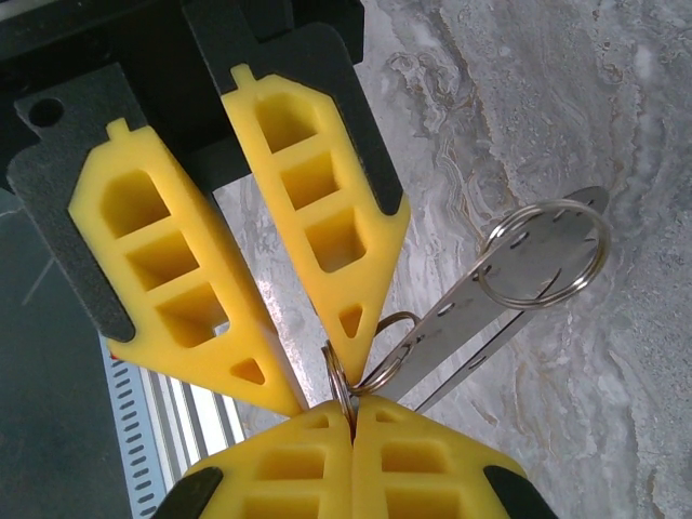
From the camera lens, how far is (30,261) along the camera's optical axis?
50.3cm

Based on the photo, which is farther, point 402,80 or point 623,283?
point 402,80

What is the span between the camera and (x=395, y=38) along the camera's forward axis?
1.424 ft

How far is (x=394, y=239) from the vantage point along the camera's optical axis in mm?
86

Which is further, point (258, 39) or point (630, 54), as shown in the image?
point (630, 54)

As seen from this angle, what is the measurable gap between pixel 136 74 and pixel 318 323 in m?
0.304

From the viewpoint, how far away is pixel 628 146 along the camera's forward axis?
1.123 ft

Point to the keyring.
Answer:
[334,373]

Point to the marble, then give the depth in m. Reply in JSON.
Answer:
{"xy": [606, 433], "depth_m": 0.297}

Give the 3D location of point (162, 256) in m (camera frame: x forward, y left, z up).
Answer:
(0.083, 0.037, 0.001)

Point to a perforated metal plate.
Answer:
(460, 316)

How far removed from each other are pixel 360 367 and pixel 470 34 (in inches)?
16.59

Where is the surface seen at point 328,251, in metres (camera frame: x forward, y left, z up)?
(0.092, 0.004, 0.002)

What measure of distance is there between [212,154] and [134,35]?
1.65 inches

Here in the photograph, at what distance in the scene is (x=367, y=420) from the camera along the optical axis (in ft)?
0.259

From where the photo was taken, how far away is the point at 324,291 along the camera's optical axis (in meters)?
0.083

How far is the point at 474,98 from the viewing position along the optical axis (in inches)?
15.43

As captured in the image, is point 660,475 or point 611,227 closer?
point 660,475

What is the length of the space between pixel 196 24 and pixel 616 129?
14.74 inches

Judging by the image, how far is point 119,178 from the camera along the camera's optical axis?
78mm
